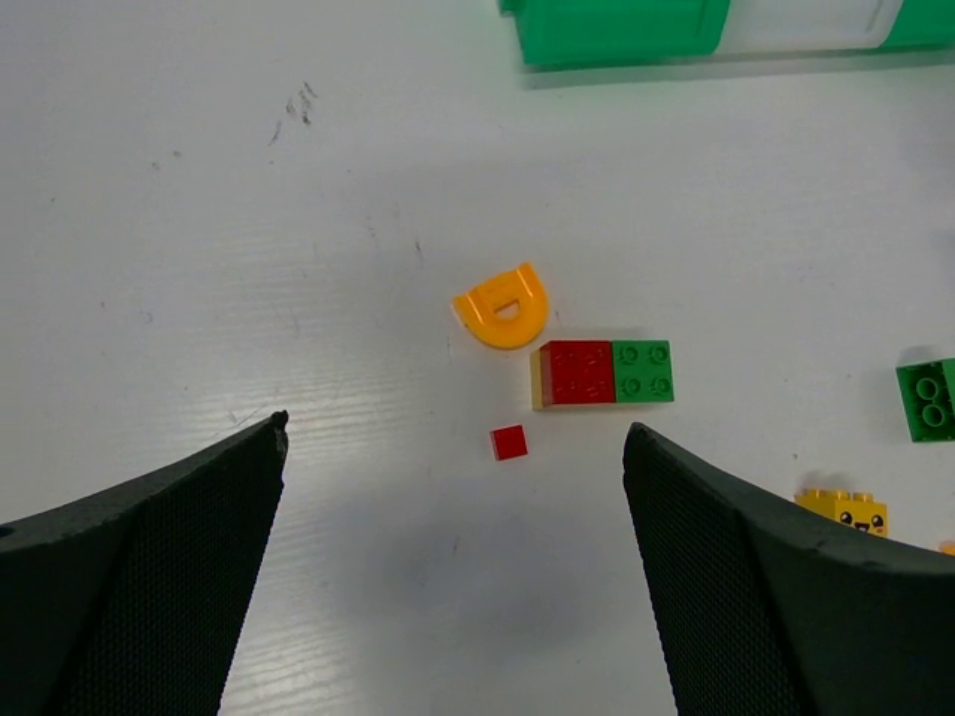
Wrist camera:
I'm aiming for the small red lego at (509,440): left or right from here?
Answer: Right
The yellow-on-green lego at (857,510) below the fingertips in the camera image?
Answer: Yes
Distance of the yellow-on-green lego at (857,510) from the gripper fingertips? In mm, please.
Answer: Around 271 mm
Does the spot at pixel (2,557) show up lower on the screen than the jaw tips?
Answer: Yes
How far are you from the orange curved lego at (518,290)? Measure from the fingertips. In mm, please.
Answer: Around 185 mm
